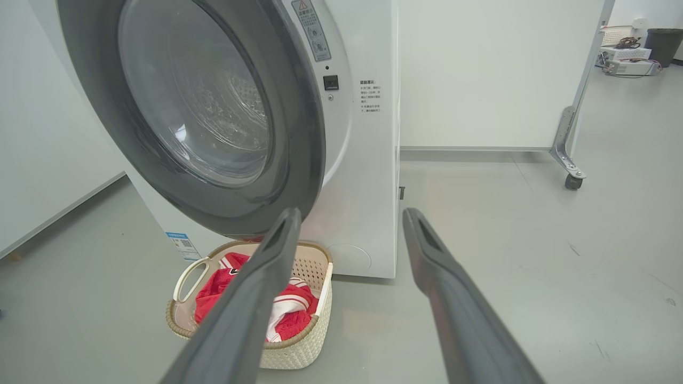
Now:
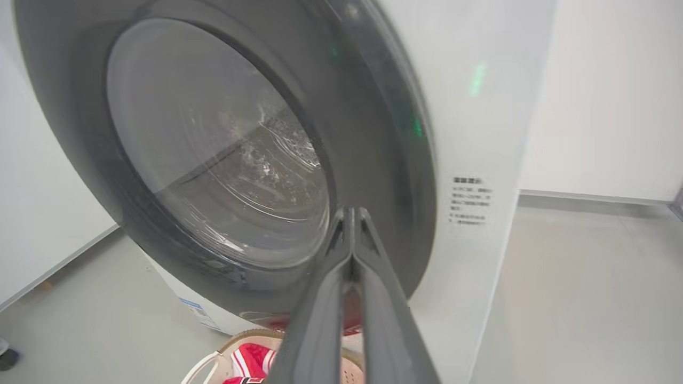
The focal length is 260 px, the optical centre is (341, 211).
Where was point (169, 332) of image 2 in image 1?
[138, 279]
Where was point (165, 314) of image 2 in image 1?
[130, 268]
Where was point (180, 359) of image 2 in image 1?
[155, 294]
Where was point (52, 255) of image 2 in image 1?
out of view
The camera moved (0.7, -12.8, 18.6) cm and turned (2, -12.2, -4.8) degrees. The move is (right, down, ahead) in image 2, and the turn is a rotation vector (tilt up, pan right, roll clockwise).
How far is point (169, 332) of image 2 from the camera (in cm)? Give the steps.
Same point in image 1: (138, 279)
Lens distortion: small
Without the rotation = (138, 279) rotated by (-2, 12.2, 4.8) degrees = (210, 266)
Disparity in y = 266 - 332 = -66 px
Pixels from centre = 266 - 211 = 55 px
Depth = (focal length × move down - pixels from centre × move ahead) / disparity = (260 × (-12.8) - 55 × 18.6) / (-66) = (-3328 - 1023) / (-66) = -4351 / (-66) = 65.9 cm
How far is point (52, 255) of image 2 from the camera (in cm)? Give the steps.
Same point in image 1: out of view, so can't triangulate
Depth by eye ≈ 87.3 cm
